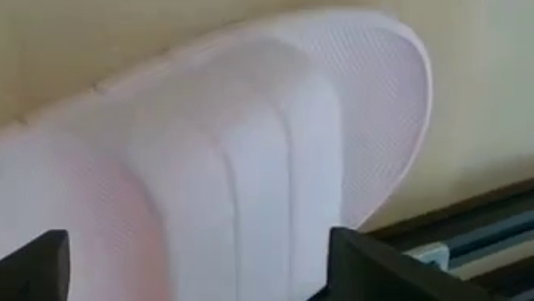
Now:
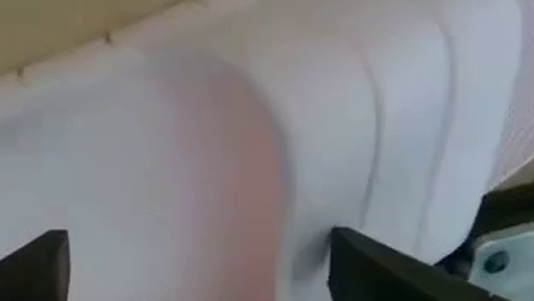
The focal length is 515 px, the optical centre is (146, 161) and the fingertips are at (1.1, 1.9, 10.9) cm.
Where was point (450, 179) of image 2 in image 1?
[305, 232]
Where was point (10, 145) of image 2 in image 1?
out of view
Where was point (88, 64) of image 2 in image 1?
[4, 143]
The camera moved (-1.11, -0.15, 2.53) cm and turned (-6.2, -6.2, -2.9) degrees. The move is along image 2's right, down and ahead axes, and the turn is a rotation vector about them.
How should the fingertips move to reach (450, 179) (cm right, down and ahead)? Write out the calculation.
In image 1: (305, 232)
Lens distortion: small
Corrected for the turn = (305, 232) rotated by (6.2, 6.2, 2.9) degrees = (364, 187)
Shift in x = 364 - 450 = -86 px
Pixels from centre = 364 - 146 = 218 px
Depth = (focal length · move right - pixels from centre · move ahead) / shift = (515 · (-1.11) - 218 · 2.53) / (-86) = (-571.65 - 551.54) / (-86) = -1123.19 / (-86) = 13.1 cm
Right of the camera = (x - centre x) · depth / focal length = (450 - 146) · 13.1 / 515 = 7.7 cm
Down from the camera = (y - centre y) · depth / focal length = (179 - 161) · 13.1 / 515 = 0.5 cm
From the fingertips = (right, down, depth) - fingertips = (7.7, 0.5, 13.1) - (1.1, 1.9, 10.9) = (6.6, -1.4, 2.2) cm
Between the fingers? no
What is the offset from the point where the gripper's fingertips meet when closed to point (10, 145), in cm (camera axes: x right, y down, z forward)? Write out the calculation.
In image 1: out of view, so can't triangulate
Estimated depth ≈ 13.6 cm
Right of the camera = (x - centre x) · depth / focal length = (10 - 146) · 13.6 / 515 = -3.6 cm
Down from the camera = (y - centre y) · depth / focal length = (145 - 161) · 13.6 / 515 = -0.4 cm
From the fingertips = (right, down, depth) - fingertips = (-3.6, -0.4, 13.6) - (1.1, 1.9, 10.9) = (-4.7, -2.3, 2.7) cm
Between the fingers? no
